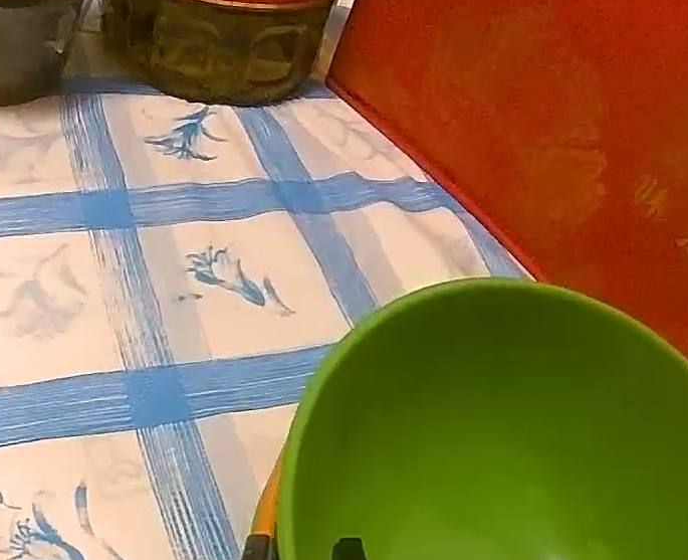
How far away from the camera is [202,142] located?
0.434 meters

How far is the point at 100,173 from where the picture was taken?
38.9 cm

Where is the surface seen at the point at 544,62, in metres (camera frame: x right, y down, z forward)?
(0.109, -0.120, 0.388)

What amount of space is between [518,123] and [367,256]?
118mm

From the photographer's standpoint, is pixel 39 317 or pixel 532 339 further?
pixel 39 317

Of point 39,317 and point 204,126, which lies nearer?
point 39,317

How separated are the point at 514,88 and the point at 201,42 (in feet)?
0.619

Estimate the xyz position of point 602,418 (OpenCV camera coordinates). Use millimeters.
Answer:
(78, 40, 213)

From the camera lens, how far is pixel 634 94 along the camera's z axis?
355 mm

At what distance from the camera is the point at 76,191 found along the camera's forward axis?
376 mm

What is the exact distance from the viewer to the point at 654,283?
0.380 m

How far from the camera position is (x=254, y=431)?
30.7cm

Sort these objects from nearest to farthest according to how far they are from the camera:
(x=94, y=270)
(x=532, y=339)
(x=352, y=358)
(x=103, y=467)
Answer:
(x=352, y=358)
(x=532, y=339)
(x=103, y=467)
(x=94, y=270)

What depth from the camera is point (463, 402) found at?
212mm

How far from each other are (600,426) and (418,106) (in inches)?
11.85

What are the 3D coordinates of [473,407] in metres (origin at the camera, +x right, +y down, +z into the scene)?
(0.038, 0.037, 0.214)

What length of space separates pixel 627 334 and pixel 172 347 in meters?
0.199

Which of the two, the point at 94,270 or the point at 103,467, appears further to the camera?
the point at 94,270

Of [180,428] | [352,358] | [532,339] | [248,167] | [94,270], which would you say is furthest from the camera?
[248,167]

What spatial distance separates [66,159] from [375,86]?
209 millimetres

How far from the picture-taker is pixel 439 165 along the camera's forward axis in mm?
473

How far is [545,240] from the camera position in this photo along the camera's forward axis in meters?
0.428
